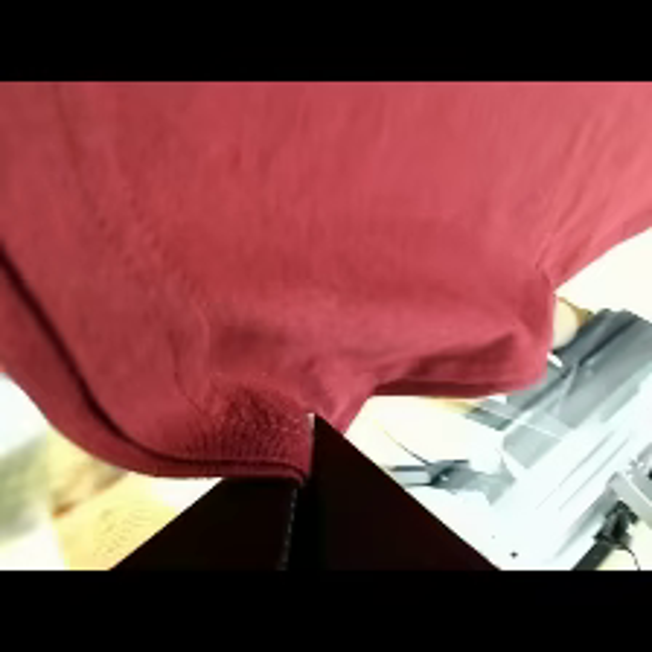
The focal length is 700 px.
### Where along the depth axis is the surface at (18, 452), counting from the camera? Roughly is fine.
roughly 0.18 m

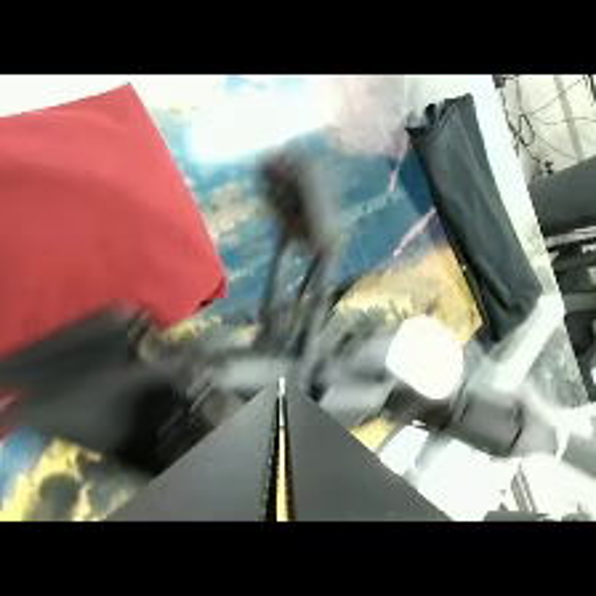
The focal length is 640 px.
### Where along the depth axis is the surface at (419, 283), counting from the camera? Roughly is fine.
roughly 0.85 m

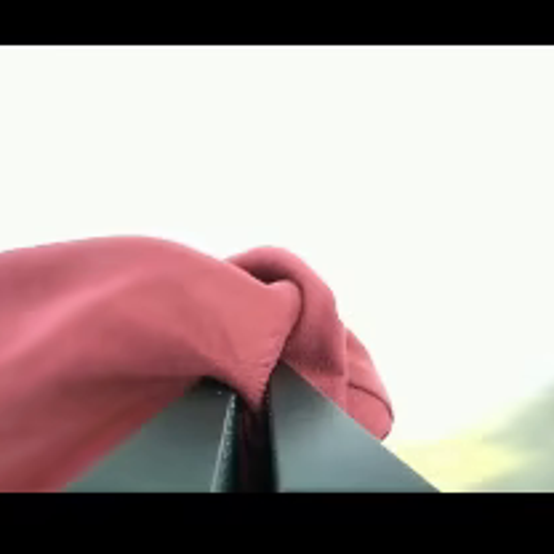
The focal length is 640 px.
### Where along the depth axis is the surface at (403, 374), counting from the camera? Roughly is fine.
roughly 0.53 m

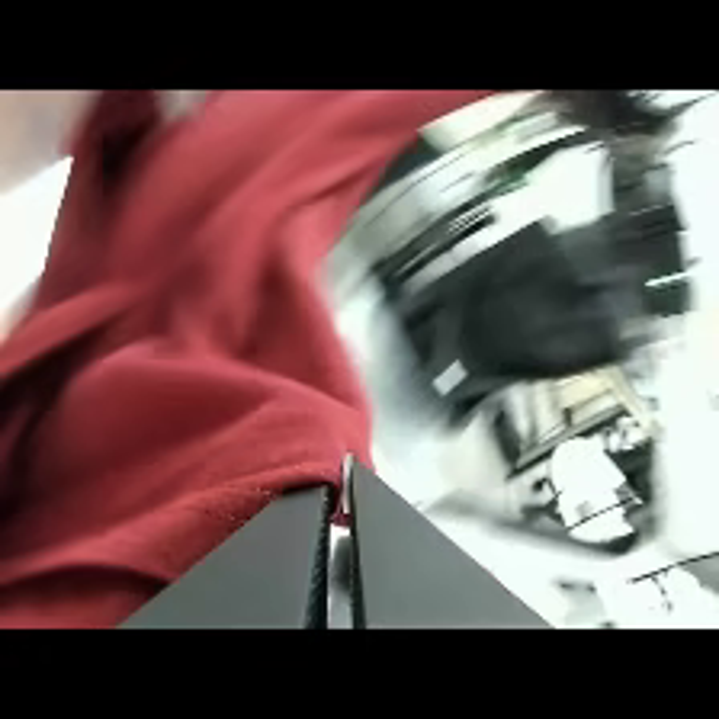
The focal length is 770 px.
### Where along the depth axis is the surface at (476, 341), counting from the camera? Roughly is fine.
roughly 2.11 m

